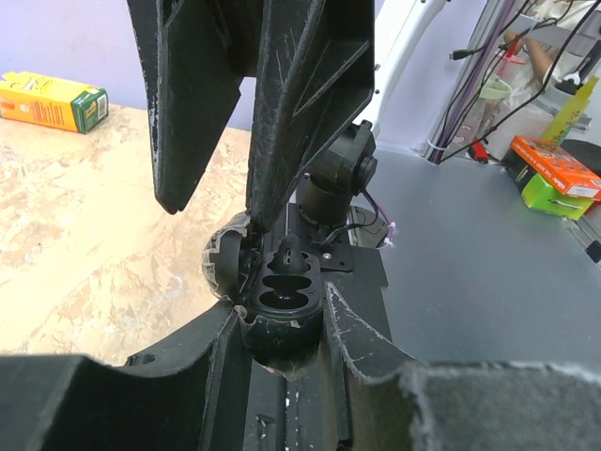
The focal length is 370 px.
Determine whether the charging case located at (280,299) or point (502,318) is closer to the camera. The charging case located at (280,299).
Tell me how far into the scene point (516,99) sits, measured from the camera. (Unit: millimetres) 758 millimetres.
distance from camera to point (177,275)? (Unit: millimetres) 391 millimetres.
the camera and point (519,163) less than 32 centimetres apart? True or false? False.
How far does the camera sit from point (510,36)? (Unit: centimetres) 64.2 centimetres.
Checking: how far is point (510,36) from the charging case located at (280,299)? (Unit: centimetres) 74.1 centimetres.
